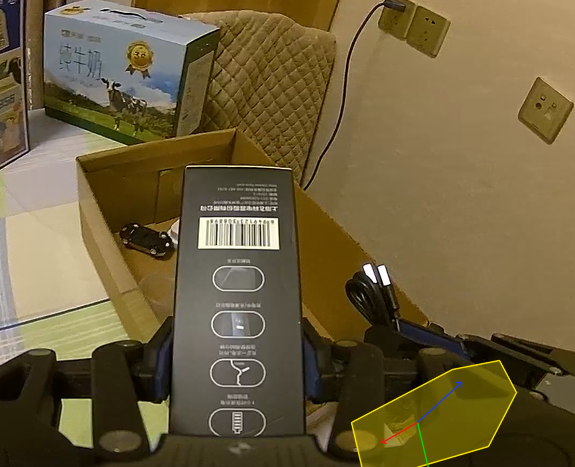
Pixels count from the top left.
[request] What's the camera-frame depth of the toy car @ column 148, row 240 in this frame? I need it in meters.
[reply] ~0.469 meters
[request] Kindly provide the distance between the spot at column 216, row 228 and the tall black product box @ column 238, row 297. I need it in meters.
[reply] ~0.026 meters
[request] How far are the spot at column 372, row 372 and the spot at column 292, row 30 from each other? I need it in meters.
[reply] ~0.865 meters
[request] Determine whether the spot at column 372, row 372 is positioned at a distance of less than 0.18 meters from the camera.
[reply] yes
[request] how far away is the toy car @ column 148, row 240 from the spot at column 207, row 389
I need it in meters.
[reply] ~0.387 meters
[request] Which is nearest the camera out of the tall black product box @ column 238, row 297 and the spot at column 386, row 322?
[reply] the tall black product box @ column 238, row 297
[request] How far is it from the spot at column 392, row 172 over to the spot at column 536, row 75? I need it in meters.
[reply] ~0.406 meters
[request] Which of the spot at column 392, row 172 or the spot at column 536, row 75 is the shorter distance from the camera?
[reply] the spot at column 536, row 75
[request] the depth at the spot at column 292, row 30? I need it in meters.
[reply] ~0.810 meters
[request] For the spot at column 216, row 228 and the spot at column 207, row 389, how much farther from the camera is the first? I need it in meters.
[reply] ~0.025 meters
